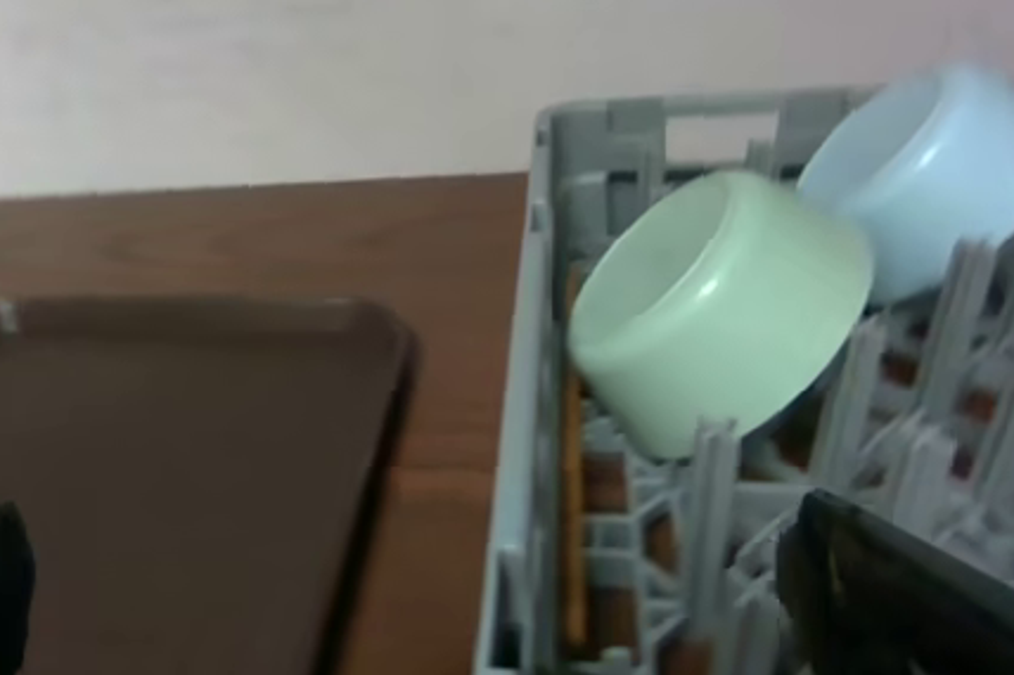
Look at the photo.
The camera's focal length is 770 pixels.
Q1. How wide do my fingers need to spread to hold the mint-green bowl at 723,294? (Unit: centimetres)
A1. roughly 10.0 cm

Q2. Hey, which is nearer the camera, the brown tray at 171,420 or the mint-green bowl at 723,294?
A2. the mint-green bowl

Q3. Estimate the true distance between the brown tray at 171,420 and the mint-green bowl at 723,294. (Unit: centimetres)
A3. roughly 27.0 cm

